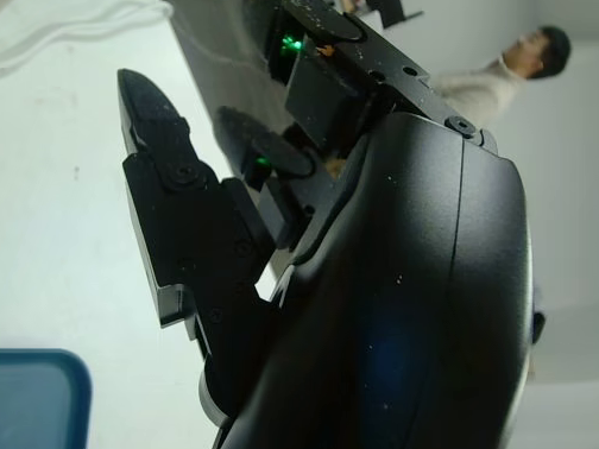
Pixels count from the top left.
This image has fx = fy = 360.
pixel (572, 200) depth (from camera) = 3.212 meters
range to pixel (75, 379) = 0.251 meters
farthest of pixel (146, 409) and pixel (553, 279) = pixel (553, 279)
straight-line distance pixel (572, 200) to pixel (75, 379) = 3.895 meters
pixel (354, 270) range from camera = 0.063 meters
